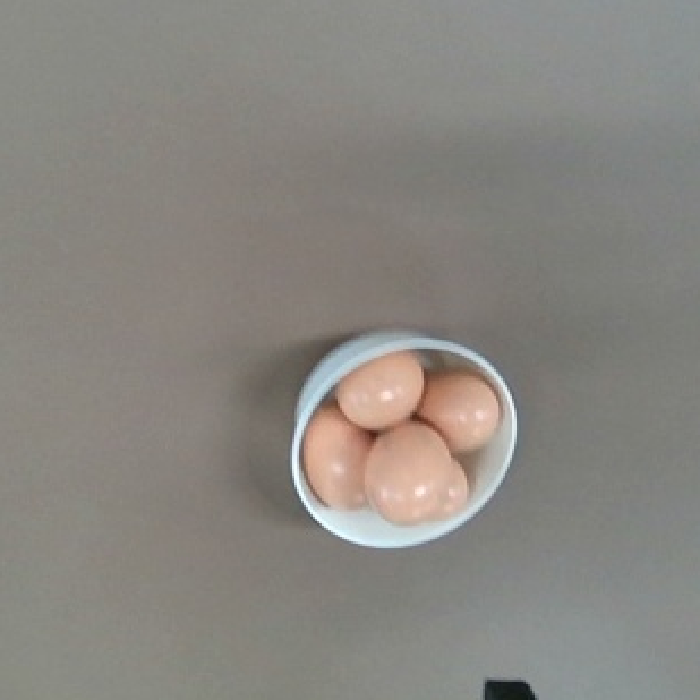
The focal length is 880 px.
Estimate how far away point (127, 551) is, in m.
0.49
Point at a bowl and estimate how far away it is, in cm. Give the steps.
Position in the image: (359, 524)
Endpoints: (293, 439), (515, 439)
Span in pixels = 515 - 293 = 222 px
True span ~ 11.4 cm
Depth = focal length * true span / span in pixels = 880 * 11.4 / 222 = 45.2 cm
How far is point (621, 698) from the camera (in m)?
0.62
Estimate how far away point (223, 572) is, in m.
0.51
